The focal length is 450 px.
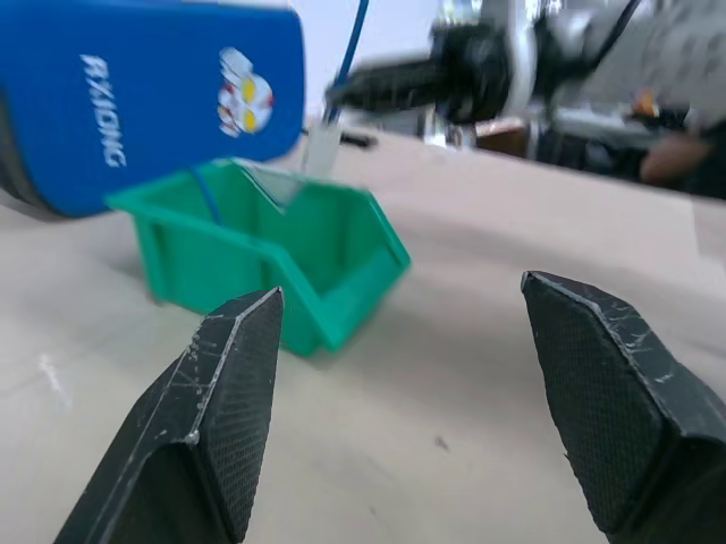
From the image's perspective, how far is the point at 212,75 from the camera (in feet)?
1.516

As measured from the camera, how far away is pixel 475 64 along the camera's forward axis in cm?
26.3

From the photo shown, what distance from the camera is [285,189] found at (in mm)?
337

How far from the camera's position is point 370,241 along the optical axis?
32.0 centimetres

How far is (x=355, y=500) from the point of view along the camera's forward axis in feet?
0.616

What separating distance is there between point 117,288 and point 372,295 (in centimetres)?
18.3

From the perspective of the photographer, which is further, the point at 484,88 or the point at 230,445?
the point at 484,88

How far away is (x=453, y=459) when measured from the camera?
0.209 m

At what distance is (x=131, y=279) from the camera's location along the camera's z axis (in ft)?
1.078

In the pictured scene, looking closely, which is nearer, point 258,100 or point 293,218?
point 293,218

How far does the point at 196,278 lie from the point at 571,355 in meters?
0.245

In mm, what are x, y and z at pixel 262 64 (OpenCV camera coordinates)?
(-115, -241, 514)

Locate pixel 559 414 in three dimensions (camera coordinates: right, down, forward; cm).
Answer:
(3.7, 2.7, 8.5)

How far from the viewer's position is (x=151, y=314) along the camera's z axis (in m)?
0.295

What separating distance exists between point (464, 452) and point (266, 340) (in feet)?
0.519

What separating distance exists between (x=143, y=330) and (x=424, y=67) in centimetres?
23.7

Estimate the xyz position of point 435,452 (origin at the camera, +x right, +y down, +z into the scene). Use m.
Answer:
(0.034, 0.085, 0.212)

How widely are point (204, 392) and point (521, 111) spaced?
27.8cm

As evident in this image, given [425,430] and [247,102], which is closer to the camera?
[425,430]

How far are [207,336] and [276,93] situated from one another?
1.755ft

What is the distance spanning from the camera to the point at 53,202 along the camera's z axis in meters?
0.385

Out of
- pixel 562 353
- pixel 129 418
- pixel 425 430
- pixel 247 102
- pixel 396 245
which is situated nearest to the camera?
pixel 129 418

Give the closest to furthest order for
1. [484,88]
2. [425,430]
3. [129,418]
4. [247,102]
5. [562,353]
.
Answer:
[129,418]
[562,353]
[425,430]
[484,88]
[247,102]
